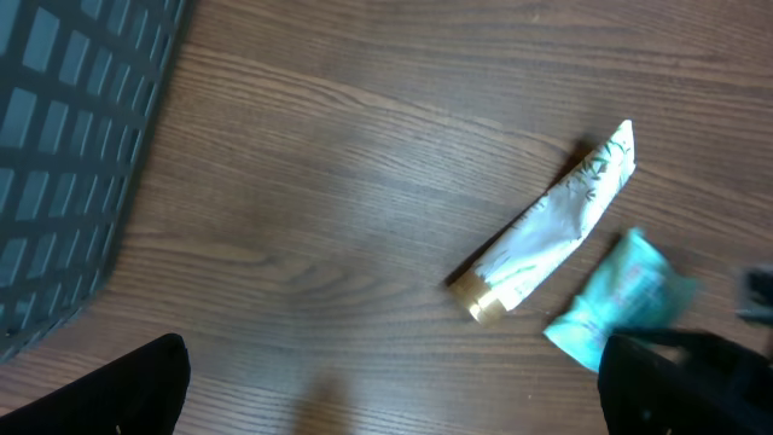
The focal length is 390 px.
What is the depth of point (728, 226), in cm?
38.9
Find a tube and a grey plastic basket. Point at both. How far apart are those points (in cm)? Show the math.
Tube: pixel (551, 228), depth ≈ 33.7 cm
Grey plastic basket: pixel (89, 48), depth ≈ 21.3 cm
Gap across the image ≈ 32.1 cm
Depth gap = 33.7 - 21.3 = 12.4 cm
Straight-line distance = √(gap across the image² + depth gap²) = √(32.1² + 12.4²) = 34.4 cm
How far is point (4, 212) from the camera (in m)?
0.187
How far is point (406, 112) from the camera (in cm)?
35.4
